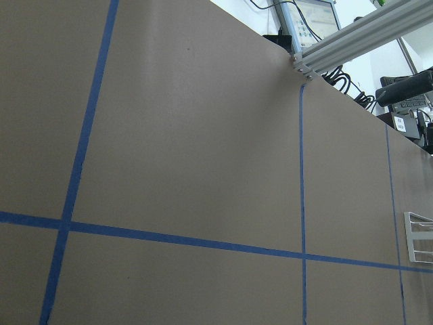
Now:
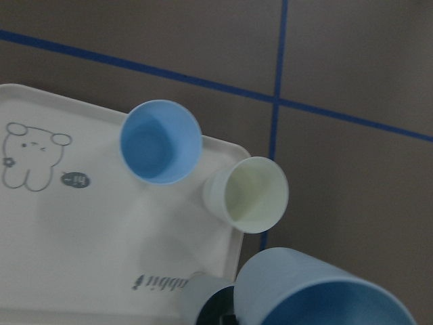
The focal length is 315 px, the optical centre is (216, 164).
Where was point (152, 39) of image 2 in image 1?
out of view
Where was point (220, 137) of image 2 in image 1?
out of view
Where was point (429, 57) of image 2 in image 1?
[279, 163]
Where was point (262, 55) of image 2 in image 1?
[50, 164]
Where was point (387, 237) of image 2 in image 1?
out of view
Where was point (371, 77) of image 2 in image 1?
[210, 187]
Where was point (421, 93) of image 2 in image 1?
[269, 202]
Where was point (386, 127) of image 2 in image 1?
[227, 246]
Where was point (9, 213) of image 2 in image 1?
out of view
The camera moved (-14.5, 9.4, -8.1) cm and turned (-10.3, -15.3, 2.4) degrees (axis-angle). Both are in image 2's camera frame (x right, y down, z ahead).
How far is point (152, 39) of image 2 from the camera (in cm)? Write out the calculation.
Match in image 1: out of view, so can't triangulate
Depth by eye ≈ 37.5 cm
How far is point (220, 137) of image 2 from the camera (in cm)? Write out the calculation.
Match in image 1: out of view, so can't triangulate
Depth by eye ≈ 40.2 cm
